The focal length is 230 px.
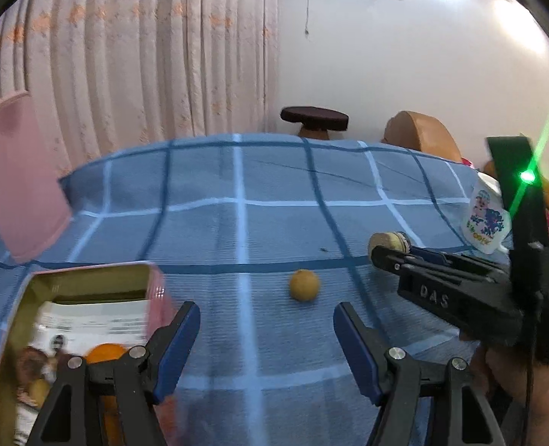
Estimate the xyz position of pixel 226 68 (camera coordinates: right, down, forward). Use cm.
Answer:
(-34.0, -115.8, 143.8)

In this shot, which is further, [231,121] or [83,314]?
[231,121]

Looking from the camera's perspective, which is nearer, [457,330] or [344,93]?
[457,330]

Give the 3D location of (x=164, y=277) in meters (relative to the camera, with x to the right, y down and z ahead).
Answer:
(-0.101, 0.049, 0.195)

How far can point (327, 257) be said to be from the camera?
225 millimetres

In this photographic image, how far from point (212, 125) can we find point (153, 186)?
54.75 inches

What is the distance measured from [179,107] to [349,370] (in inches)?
54.43

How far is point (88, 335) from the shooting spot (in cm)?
13.2

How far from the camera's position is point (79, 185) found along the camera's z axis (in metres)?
0.286

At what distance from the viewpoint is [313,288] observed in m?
0.177

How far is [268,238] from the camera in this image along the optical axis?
0.240 metres

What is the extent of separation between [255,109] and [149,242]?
6.765 feet

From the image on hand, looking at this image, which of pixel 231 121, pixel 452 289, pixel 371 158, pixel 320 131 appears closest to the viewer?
pixel 452 289

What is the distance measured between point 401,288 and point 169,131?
4.602 feet

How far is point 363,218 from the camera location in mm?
282

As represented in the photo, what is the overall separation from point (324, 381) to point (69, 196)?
44.6 centimetres

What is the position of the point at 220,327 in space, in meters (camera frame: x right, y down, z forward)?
(-0.041, 0.078, 0.159)

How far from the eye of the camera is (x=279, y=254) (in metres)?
0.224

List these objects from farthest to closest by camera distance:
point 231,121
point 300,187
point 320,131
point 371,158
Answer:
1. point 320,131
2. point 231,121
3. point 371,158
4. point 300,187

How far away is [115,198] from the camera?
288 millimetres

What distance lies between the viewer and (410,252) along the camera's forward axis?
7.27 inches

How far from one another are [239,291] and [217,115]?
5.334ft

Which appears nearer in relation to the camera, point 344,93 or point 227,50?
point 227,50
